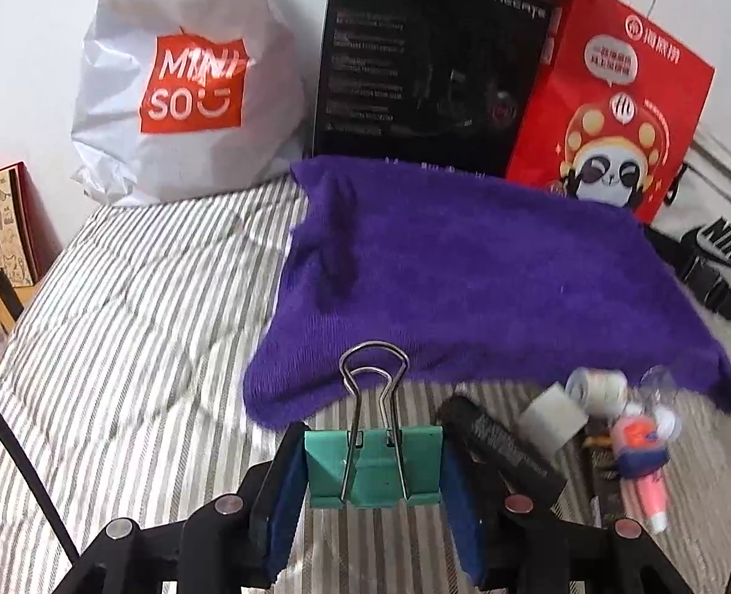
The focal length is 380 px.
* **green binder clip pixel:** column 374, row 466
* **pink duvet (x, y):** No pink duvet in view.
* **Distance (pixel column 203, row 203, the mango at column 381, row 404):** Not visible.
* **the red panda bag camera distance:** 30.6 cm.
